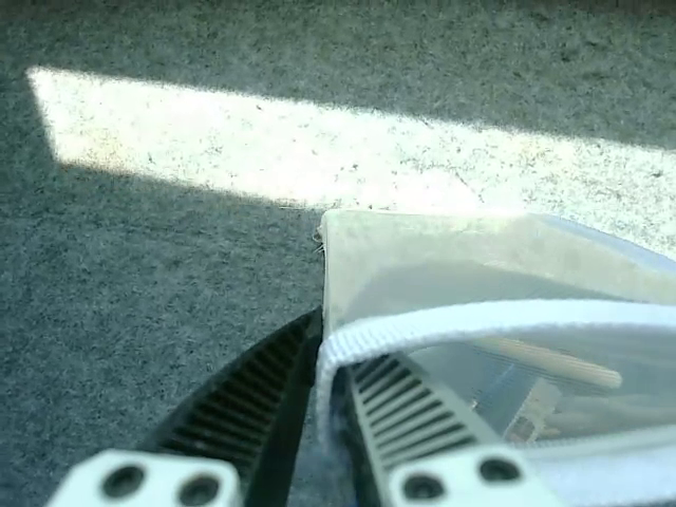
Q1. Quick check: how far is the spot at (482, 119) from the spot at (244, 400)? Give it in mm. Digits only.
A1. 263

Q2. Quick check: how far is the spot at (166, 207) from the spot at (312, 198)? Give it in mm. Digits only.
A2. 91

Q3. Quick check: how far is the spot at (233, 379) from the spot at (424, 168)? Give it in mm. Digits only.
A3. 227

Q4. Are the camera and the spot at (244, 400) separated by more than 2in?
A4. yep

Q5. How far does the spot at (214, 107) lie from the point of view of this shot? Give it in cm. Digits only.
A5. 30.9

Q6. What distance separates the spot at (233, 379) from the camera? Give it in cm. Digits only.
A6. 10.4

